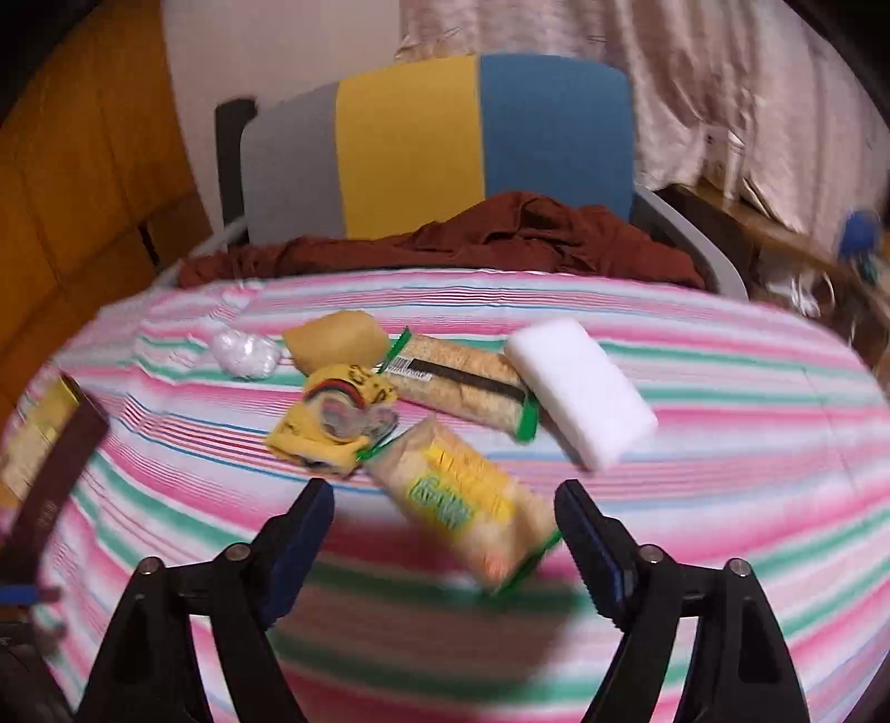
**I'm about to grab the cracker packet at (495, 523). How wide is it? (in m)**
roughly 0.041 metres

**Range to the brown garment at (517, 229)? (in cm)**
roughly 44.4 centimetres

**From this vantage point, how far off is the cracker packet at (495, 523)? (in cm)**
roughly 13.5 centimetres

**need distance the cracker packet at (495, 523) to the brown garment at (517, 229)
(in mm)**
roughly 427 millimetres

